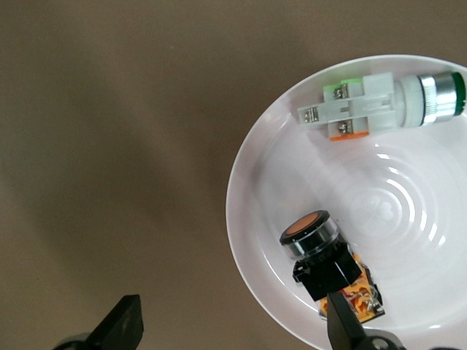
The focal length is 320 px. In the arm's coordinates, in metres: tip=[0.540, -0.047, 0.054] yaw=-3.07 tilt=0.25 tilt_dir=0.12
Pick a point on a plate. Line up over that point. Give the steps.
Plate: at (253, 257)
Going straight down, the gripper lands at: (256, 264)
Error right in the image ~ -0.002 m
Error up in the image ~ 0.004 m
Image right, in the arm's axes = (cos(yaw), sin(yaw)) = (cos(-3.07), sin(-3.07)) = (-0.997, -0.072)
Image up, in the arm's axes = (-sin(yaw), cos(yaw)) = (0.072, -0.997)
Move = error right * image right + error up * image up = -0.002 * (-0.997, -0.072) + 0.004 * (0.072, -0.997) = (0.002, -0.004) m
Target = tip + move = (0.540, -0.047) + (0.002, -0.004) = (0.542, -0.051) m
Length of the move = sqrt(0.002**2 + (-0.004)**2) = 0.004 m
Lined up already (within 0.02 m)? 0.004 < 0.02, so yes
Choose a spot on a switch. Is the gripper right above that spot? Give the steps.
Switch: at (328, 265)
Going straight down, the gripper lands at: (256, 264)
Error right in the image ~ 0.048 m
Error up in the image ~ 0.010 m
Image right, in the arm's axes = (cos(yaw), sin(yaw)) = (cos(-3.07), sin(-3.07)) = (-0.997, -0.072)
Image up, in the arm's axes = (-sin(yaw), cos(yaw)) = (0.072, -0.997)
Move = error right * image right + error up * image up = 0.048 * (-0.997, -0.072) + 0.010 * (0.072, -0.997) = (-0.047, -0.013) m
Target = tip + move = (0.540, -0.047) + (-0.047, -0.013) = (0.493, -0.060) m
Length of the move = sqrt((-0.047)**2 + (-0.013)**2) = 0.049 m
Lined up (within 0.02 m)? 0.049 >= 0.02, so no
